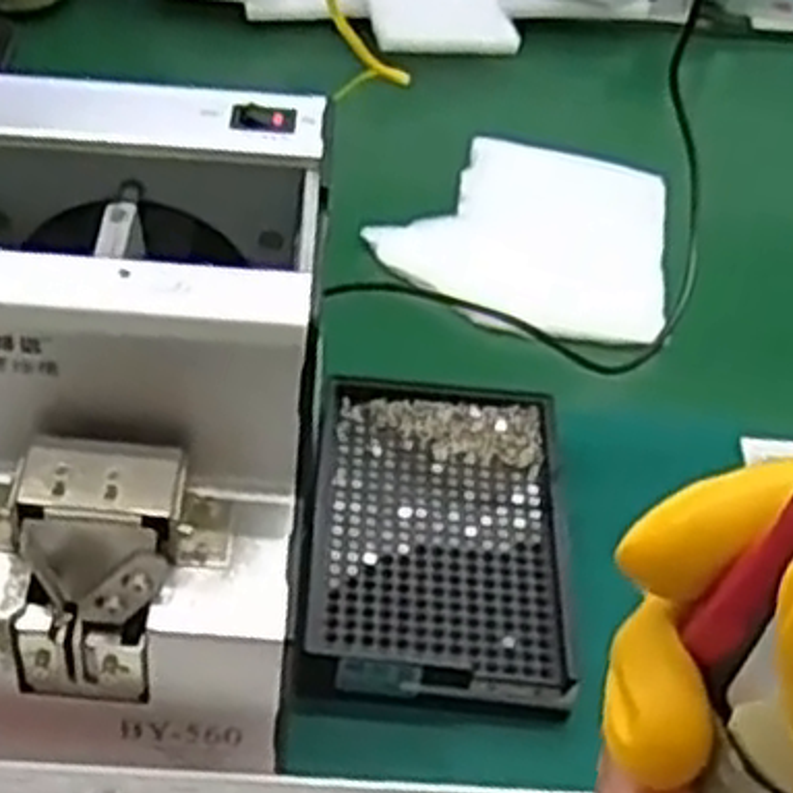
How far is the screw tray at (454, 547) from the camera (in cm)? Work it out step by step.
Edge pixels: (430, 385), (430, 700)
True span ≈ 11.5 cm
Apparent span = 700 − 385 = 315 px
Focal length ≈ 1320 px
Distance = focal length × true span ÷ apparent span = 1320 × 11.5 ÷ 315 = 48.2 cm
